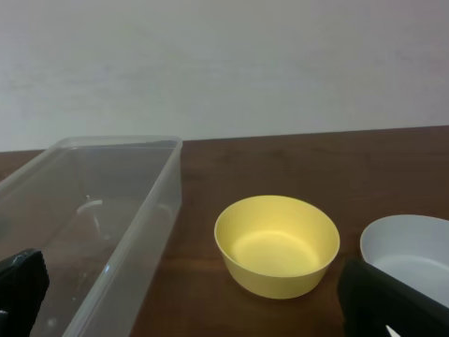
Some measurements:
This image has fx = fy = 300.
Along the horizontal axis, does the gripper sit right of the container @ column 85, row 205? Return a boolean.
true
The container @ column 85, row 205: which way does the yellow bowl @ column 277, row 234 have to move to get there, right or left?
left
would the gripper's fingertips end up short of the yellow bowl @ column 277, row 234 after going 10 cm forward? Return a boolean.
true
